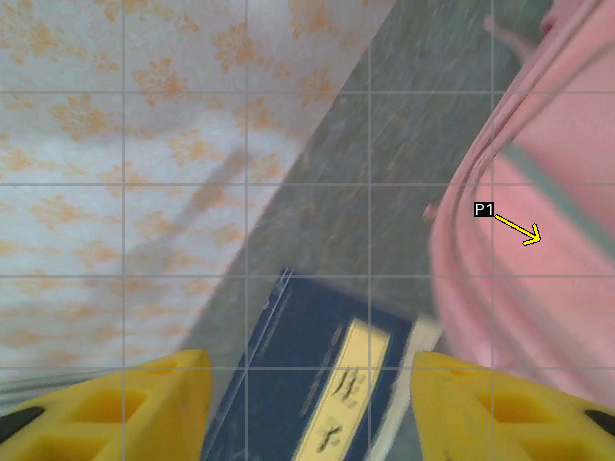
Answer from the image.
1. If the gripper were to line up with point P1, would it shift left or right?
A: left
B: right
B
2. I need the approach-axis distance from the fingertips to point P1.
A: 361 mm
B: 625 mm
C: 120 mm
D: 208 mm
C
